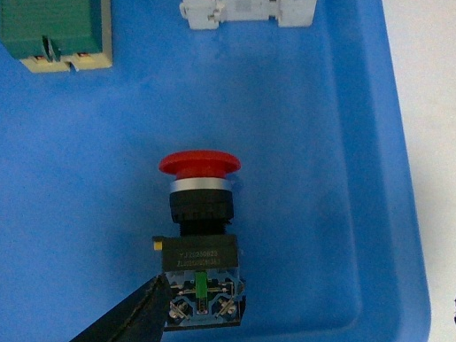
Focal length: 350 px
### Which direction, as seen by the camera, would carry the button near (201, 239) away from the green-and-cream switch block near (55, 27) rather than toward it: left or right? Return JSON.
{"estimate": "right"}

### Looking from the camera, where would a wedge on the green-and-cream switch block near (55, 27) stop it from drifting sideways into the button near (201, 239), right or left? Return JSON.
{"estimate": "right"}

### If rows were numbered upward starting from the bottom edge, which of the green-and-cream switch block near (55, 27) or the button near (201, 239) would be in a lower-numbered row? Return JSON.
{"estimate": "the button"}

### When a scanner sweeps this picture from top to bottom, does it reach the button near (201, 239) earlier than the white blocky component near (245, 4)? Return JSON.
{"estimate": "no"}

